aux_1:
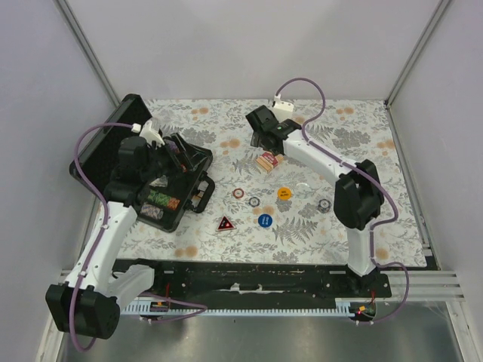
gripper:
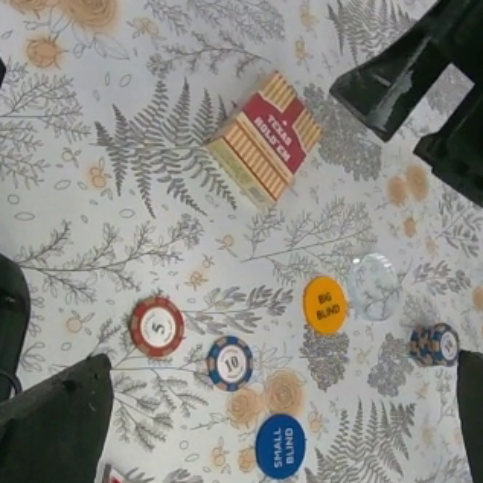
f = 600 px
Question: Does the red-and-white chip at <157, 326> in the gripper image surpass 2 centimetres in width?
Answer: Yes.

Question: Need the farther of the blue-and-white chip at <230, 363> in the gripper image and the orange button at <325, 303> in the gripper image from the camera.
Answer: The orange button.

